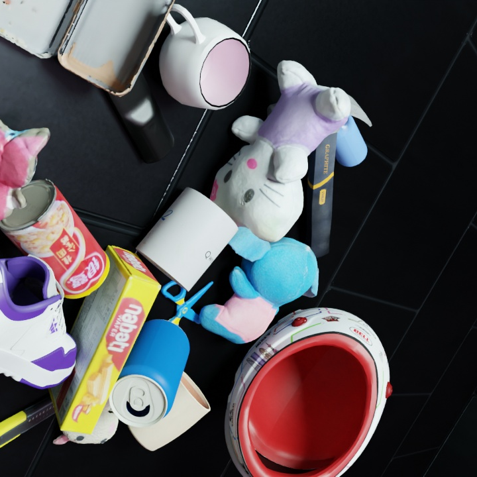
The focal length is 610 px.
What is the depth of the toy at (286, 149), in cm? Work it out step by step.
Edge pixels: (313, 75), (235, 223)
Actual size across the line of sight ≈ 20.3 cm
Size in pixels = √((313 - 235)² + (223 - 75)²) = 167 px
Distance = focal length · actual size / size in pixels = 610 · 20.3 / 167 = 74.1 cm
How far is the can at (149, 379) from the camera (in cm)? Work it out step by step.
Edge pixels: (177, 324), (126, 425)
Actual size across the line of sight ≈ 14.1 cm
Size in pixels = √((177 - 126)² + (425 - 324)²) = 113 px
Distance = focal length · actual size / size in pixels = 610 · 14.1 / 113 = 76.1 cm
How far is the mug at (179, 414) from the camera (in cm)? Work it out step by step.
Edge pixels: (141, 445), (199, 388)
Actual size across the line of sight ≈ 11.7 cm
Size in pixels = √((199 - 141)² + (445 - 388)²) = 81 px
Distance = focal length · actual size / size in pixels = 610 · 11.7 / 81 = 88.1 cm
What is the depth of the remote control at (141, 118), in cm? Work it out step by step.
Edge pixels: (129, 91), (162, 158)
Actual size across the line of sight ≈ 7.9 cm
Size in pixels = √((162 - 129)² + (158 - 91)²) = 75 px
Distance = focal length · actual size / size in pixels = 610 · 7.9 / 75 = 64.3 cm
